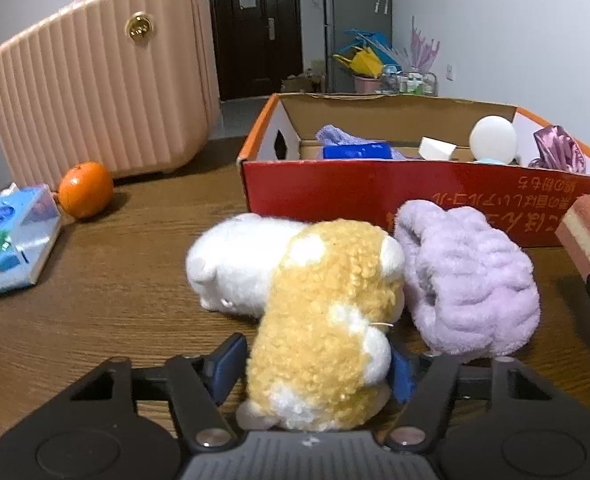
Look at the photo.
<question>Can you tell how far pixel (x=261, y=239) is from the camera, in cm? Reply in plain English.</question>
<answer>That's 17 centimetres.</answer>
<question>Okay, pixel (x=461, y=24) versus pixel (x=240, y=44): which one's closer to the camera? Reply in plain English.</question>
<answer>That's pixel (x=461, y=24).</answer>
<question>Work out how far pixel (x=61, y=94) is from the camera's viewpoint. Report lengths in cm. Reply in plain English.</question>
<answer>Its depth is about 29 centimetres.</answer>
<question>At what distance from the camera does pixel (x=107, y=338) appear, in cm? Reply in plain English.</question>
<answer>It's about 18 centimetres away.</answer>
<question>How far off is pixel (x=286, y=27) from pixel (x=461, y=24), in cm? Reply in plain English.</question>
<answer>About 331 centimetres.</answer>
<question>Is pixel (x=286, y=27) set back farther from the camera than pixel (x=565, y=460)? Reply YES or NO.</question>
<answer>YES</answer>
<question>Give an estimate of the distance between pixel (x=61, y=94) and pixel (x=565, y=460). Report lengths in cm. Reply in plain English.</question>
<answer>Looks like 47 centimetres.</answer>
